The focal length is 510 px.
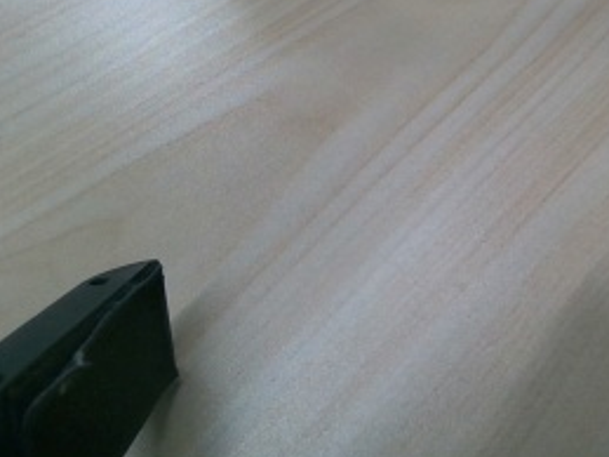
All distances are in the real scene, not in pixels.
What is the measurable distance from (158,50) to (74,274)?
0.212 ft

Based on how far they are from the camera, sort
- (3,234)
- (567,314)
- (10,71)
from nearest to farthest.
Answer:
1. (567,314)
2. (3,234)
3. (10,71)

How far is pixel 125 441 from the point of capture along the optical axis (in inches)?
2.96

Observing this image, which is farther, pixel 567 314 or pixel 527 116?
pixel 527 116

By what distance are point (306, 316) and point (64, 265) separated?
0.176 feet

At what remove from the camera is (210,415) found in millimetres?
98

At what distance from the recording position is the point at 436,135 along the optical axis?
123 mm

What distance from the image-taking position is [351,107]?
0.423 ft

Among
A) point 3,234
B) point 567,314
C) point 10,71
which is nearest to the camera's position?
point 567,314

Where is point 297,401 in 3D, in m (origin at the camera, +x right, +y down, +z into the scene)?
(-0.001, 0.033, 0.097)

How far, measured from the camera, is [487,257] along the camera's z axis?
0.350 feet

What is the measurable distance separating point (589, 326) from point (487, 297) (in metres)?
0.02

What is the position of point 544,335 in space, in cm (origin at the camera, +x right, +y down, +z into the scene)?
(4.9, 2.2, 9.8)

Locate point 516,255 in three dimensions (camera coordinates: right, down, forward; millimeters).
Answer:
(46, 6, 106)

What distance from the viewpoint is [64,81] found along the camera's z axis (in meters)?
0.14

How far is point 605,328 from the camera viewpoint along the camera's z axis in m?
0.10

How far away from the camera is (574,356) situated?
9.5 cm

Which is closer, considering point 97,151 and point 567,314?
point 567,314

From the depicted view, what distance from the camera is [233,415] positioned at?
9.7 cm

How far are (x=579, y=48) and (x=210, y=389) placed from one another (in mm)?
127

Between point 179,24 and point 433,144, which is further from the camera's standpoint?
point 179,24

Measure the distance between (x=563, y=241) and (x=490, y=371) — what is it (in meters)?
0.03

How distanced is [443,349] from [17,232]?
0.314ft
